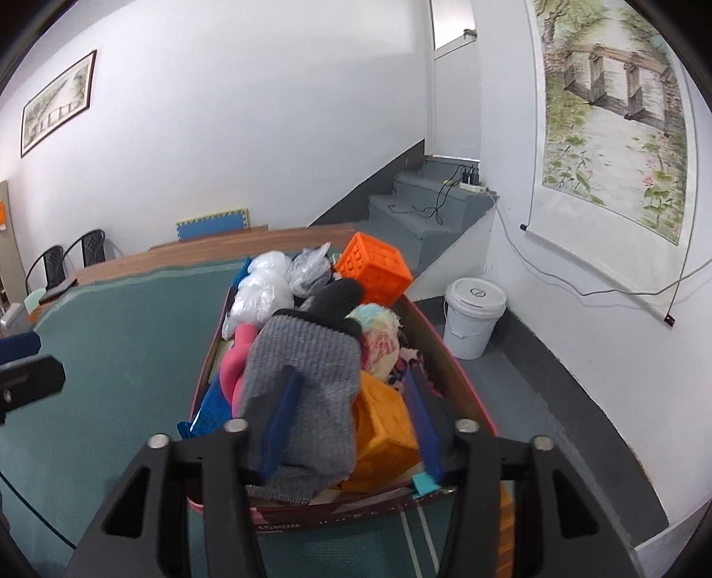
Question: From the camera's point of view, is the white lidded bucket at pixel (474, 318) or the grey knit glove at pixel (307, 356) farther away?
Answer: The white lidded bucket

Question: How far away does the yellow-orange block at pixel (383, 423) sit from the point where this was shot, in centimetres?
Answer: 12.3 centimetres

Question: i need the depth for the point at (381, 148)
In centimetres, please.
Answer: 182.7 centimetres

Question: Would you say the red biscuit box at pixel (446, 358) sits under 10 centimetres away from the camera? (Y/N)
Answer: N

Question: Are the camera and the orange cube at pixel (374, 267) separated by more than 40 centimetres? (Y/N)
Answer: N

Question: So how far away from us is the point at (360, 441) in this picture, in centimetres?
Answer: 12.3 centimetres

